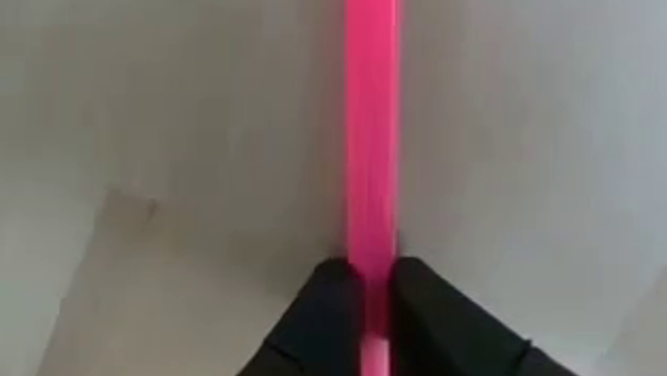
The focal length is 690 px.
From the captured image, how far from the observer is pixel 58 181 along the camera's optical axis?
0.09 m

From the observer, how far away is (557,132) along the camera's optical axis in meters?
0.10

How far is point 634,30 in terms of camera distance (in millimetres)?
98

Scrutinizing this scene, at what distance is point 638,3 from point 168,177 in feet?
0.23

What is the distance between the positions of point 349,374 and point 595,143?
5.7 centimetres

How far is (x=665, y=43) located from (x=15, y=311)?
0.10 m

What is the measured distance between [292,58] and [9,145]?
39 millimetres

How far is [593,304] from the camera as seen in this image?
116 millimetres

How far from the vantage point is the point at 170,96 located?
3.56 inches

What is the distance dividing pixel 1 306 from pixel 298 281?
0.04 meters

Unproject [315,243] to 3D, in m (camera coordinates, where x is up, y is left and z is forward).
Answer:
(-0.008, 0.003, 0.102)

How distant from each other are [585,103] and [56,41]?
73mm

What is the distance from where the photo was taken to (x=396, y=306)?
89mm

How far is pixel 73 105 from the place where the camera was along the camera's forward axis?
89 millimetres

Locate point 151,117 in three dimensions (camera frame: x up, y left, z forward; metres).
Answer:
(0.009, 0.024, 0.091)

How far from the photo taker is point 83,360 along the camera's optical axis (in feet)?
0.34

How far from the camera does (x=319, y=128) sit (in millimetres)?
96

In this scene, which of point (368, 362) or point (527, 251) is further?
point (527, 251)

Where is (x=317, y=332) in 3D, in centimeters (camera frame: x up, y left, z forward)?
(-1.6, 0.2, 7.8)

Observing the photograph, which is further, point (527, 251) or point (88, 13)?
point (527, 251)
